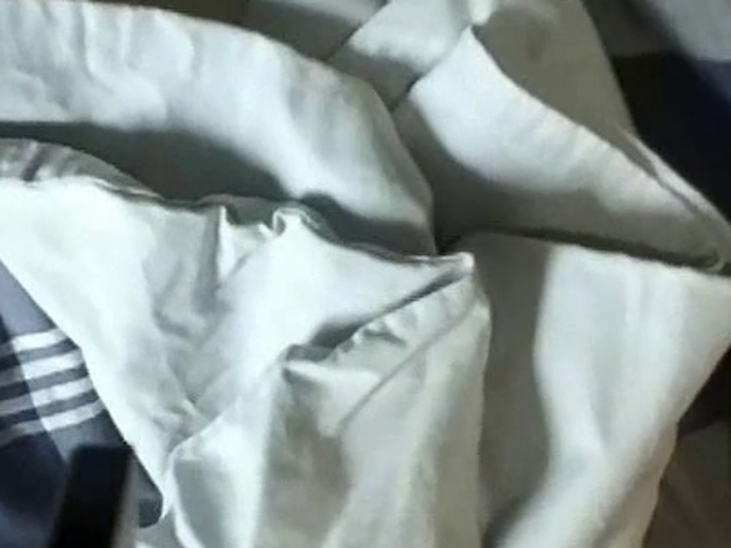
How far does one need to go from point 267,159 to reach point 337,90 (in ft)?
0.106

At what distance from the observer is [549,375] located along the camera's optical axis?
1.312ft

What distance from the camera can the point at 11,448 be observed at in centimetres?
48.4

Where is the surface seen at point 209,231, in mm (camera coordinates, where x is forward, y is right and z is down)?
(416, -49, -13)

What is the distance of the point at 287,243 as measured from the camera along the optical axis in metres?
0.415

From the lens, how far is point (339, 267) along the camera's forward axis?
399 mm

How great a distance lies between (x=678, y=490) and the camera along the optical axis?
0.497 metres

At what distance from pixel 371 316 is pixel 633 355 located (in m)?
0.075

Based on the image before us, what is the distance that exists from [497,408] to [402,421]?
0.115ft

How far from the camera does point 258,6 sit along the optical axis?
420mm

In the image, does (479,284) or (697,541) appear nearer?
(479,284)

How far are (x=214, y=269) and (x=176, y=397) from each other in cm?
5.1

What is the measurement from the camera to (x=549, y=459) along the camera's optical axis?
0.399 metres

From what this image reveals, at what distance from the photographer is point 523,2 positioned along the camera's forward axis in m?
0.409

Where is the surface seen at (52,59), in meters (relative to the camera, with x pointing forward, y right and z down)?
(0.415, -0.098, -0.067)

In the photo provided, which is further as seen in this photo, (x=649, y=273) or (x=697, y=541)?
(x=697, y=541)

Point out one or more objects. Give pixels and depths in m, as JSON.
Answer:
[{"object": "pillow case", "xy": [300, 333], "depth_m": 0.416}]
